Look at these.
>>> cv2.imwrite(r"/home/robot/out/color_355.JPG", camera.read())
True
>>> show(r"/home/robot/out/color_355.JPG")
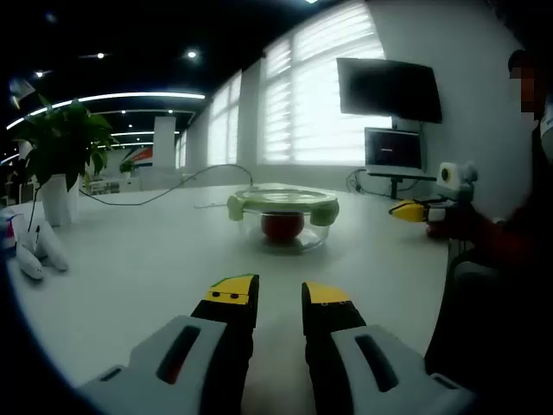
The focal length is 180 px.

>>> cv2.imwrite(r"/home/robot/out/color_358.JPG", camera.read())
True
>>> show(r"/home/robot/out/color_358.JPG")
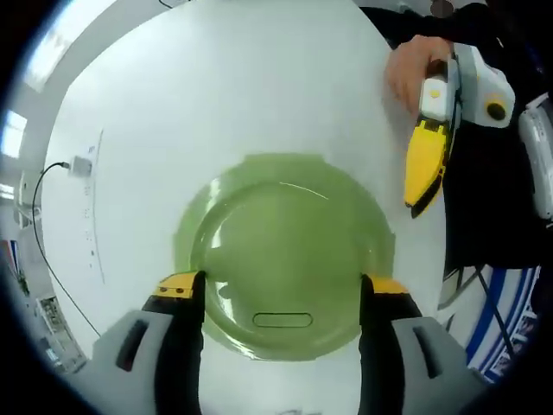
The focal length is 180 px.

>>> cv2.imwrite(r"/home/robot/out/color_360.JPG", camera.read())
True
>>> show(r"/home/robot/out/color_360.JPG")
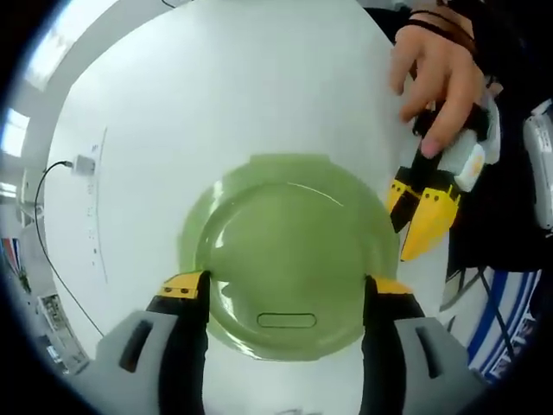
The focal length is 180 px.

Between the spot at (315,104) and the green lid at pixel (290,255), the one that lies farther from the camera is the spot at (315,104).
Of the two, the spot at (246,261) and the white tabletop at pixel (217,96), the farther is the white tabletop at pixel (217,96).
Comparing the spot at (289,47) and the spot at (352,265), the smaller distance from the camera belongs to the spot at (352,265).
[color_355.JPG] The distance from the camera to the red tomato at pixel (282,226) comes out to 279 millimetres.
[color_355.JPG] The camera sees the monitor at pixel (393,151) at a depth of 872 millimetres.
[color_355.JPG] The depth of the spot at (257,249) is 261 millimetres.
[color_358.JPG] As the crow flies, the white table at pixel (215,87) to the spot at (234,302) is 251 millimetres.
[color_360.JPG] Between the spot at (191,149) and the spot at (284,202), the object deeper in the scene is the spot at (191,149).
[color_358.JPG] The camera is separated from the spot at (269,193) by 121 millimetres.
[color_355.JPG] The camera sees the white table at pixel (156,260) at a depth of 191 millimetres.
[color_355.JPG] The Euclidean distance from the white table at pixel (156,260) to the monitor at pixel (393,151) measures 1109 millimetres.
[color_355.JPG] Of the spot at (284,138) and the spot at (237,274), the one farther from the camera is the spot at (284,138).
